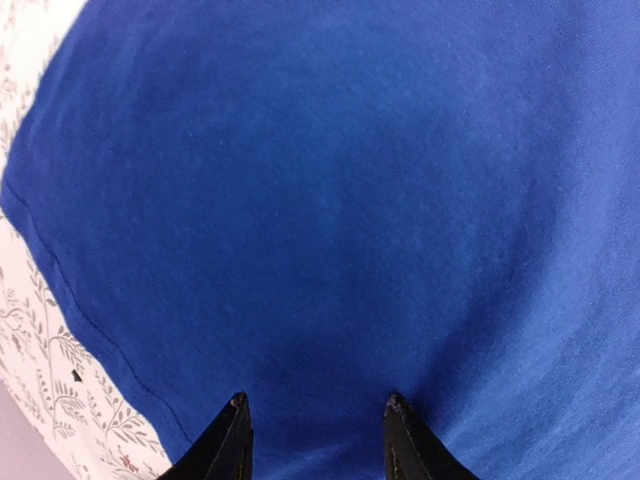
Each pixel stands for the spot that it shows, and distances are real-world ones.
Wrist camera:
How far is point (370, 280) located from point (475, 232)?
Answer:
28 millimeters
In this picture, how far from the camera is point (475, 232)?
Answer:
75 millimeters
is point (232, 448) further away than 30 millimeters from cam
Answer:
yes
Is point (481, 363) in excess of 200 millimeters from the lens?
Answer:
no
